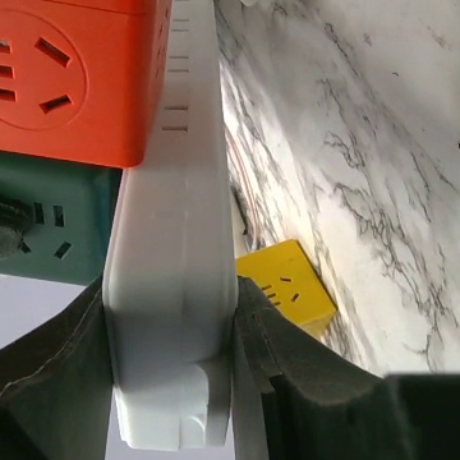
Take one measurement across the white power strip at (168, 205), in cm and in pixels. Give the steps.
Physical size: about 2.8 cm
Edge pixels: (118, 205), (229, 205)
Size in the image = 229 - 118 = 111 px
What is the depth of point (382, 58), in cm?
20.2
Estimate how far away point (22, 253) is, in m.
0.16
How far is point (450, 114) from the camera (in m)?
0.18
